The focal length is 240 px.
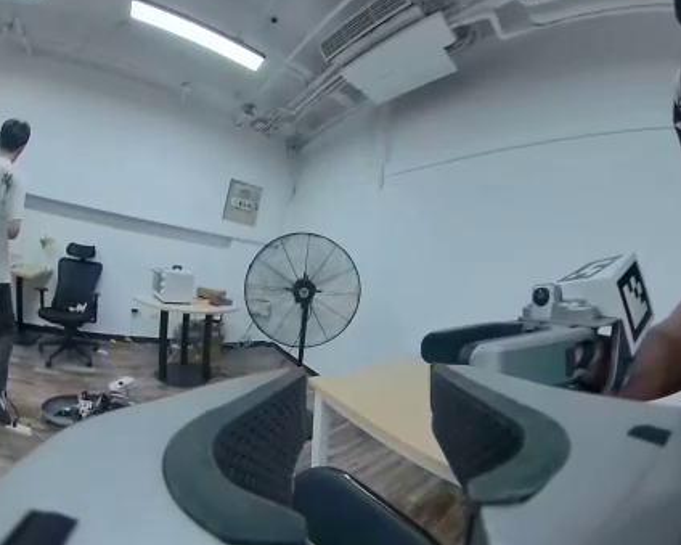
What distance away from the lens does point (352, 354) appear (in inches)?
91.59

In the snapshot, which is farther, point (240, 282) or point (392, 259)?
point (240, 282)

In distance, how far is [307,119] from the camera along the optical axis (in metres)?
3.145

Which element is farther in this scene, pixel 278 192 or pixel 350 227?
pixel 278 192

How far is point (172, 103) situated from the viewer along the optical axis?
8.088 ft

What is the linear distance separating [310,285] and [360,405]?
40.34 inches

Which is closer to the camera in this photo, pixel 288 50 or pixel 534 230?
pixel 534 230

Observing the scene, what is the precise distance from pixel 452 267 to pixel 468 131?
1.117m

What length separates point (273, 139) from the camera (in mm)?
3463

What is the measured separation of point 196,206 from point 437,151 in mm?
2939

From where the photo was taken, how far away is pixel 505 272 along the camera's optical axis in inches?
52.64

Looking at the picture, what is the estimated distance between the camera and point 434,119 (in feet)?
6.048

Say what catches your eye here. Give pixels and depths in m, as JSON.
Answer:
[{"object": "standing fan", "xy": [302, 295], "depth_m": 1.631}]

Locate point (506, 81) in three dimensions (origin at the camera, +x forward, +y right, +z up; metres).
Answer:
(1.308, 1.274, 1.505)

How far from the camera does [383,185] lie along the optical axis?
7.371 feet

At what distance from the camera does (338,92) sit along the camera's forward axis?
2485mm

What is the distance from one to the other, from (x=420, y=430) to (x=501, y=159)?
171.5 cm

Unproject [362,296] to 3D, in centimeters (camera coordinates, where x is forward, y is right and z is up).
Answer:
(230.3, 20.4, -23.1)
